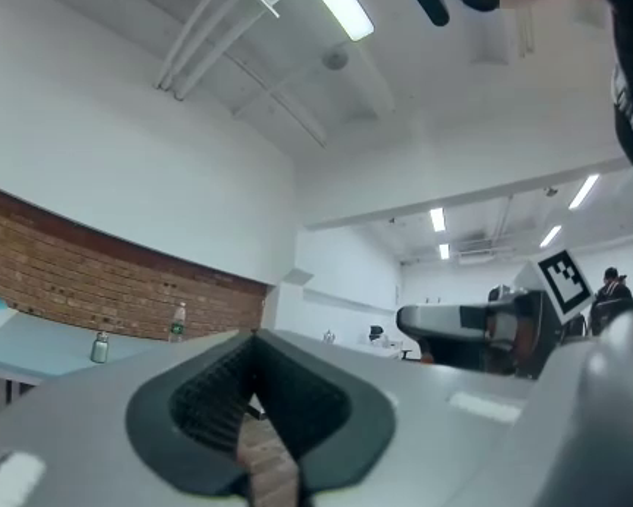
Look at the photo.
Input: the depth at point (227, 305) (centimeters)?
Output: 186.4 centimeters.
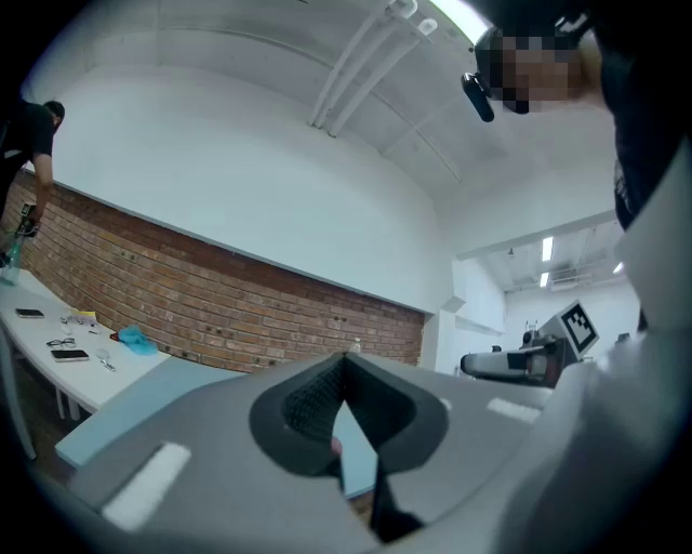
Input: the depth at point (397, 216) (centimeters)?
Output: 146.7 centimeters.
